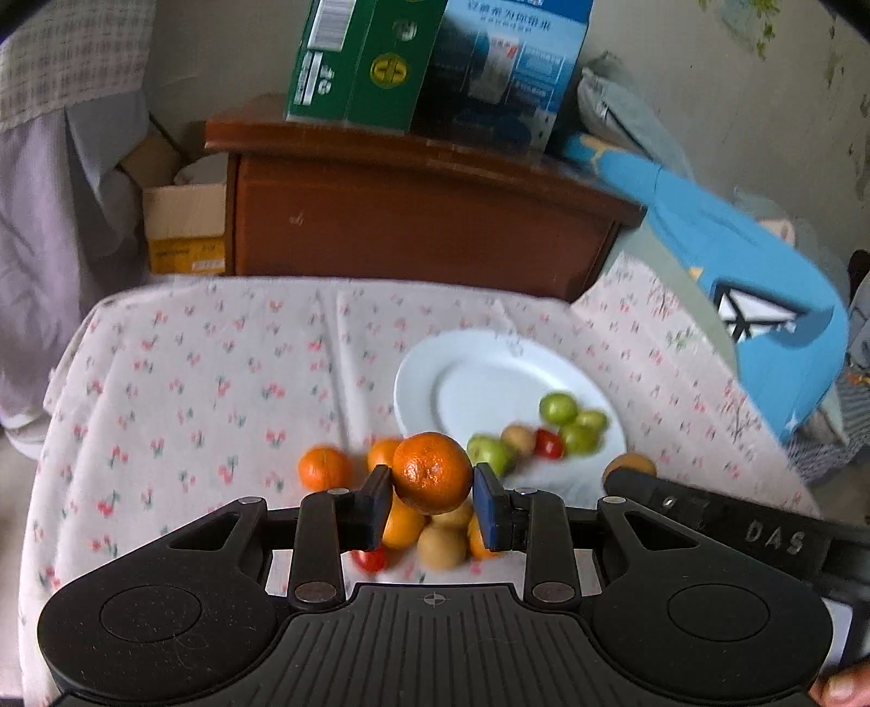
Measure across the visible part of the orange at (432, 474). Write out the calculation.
Physical span ≈ 3.1 cm
Edge pixels: (432, 432), (432, 514)
Span in pixels = 514 - 432 = 82 px
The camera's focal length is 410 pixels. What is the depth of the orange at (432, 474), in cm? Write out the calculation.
Distance = focal length × physical span / span in pixels = 410 × 3.1 / 82 = 15.5 cm
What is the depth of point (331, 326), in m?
0.361
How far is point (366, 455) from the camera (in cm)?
27.0
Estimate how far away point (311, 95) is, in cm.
27.3
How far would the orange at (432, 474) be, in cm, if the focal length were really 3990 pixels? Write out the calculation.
Distance = focal length × physical span / span in pixels = 3990 × 3.1 / 82 = 150.8 cm
